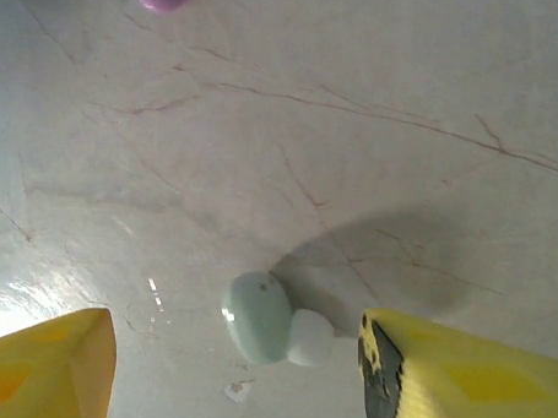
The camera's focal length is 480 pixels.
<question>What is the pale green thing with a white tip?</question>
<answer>It looks like an earbud</answer>
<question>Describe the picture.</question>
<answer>A small mint-green object with a rounded white tip, likely an earbud, lies on a veined pale surface between two yellow gripper fingers, with a bit of something purple at the top edge.</answer>
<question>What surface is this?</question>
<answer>A glossy, pale marble-like surface with brown veins</answer>
